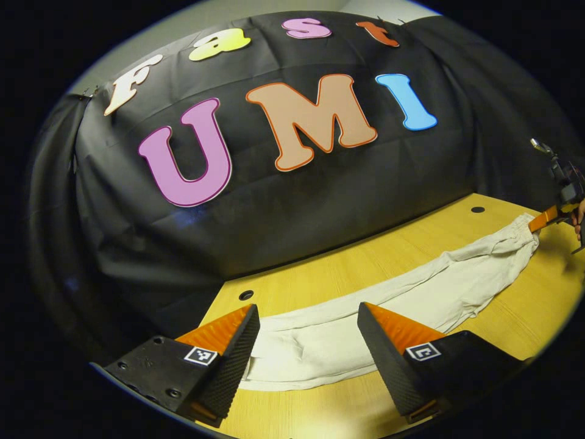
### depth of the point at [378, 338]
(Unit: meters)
0.085 meters.

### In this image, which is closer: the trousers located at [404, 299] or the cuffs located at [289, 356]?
The cuffs.

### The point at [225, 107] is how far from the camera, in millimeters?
445 millimeters.

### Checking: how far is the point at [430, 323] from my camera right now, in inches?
8.5 inches.

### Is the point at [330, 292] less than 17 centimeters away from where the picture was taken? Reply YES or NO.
NO.

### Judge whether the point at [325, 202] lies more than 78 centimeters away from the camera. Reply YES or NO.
NO.

